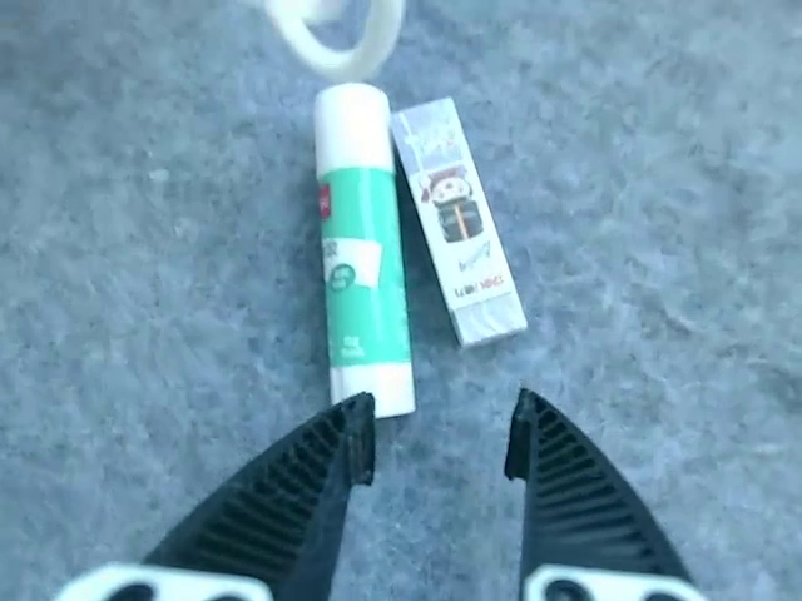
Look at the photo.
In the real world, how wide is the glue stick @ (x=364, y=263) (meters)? 0.019 m
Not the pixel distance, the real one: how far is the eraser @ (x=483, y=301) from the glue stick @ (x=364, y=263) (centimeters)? 3.0 cm
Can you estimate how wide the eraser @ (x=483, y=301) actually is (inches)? 0.7 in
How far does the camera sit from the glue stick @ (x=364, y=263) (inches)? 5.3 in
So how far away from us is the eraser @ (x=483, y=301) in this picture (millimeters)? 131 mm
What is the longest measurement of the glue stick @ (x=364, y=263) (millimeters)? 76 mm
